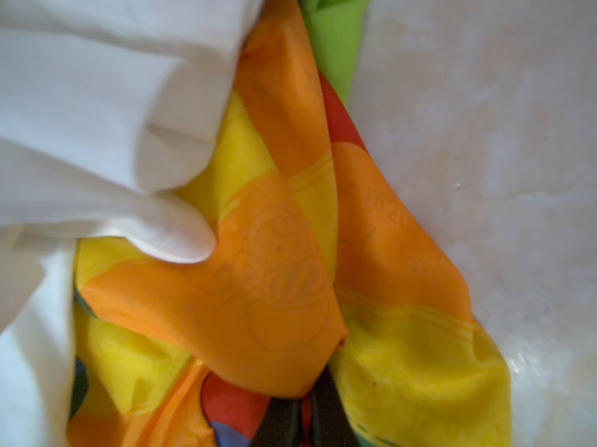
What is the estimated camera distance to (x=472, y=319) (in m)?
0.094

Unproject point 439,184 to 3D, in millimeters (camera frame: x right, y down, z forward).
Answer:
(61, -16, 106)

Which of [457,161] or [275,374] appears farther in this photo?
[457,161]

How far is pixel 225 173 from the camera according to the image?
0.089 metres

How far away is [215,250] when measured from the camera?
0.089 meters

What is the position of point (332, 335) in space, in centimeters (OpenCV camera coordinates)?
(1.1, 3.3, 7.9)

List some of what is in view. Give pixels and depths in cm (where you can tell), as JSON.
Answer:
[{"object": "cloth", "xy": [275, 278]}, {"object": "white garment", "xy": [61, 116], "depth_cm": 5.8}]

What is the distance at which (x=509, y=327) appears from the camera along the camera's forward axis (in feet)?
0.324

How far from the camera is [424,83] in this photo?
107 mm

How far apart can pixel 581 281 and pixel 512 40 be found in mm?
92

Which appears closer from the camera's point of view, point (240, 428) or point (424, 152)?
point (240, 428)

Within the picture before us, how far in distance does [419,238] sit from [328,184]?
4.3 cm

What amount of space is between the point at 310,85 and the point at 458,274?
0.295ft

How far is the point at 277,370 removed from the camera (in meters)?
0.079

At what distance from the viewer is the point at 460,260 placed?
10.4 cm

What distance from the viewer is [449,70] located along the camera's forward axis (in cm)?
10.4

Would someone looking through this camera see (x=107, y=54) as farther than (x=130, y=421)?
No

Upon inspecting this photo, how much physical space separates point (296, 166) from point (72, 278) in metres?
0.097
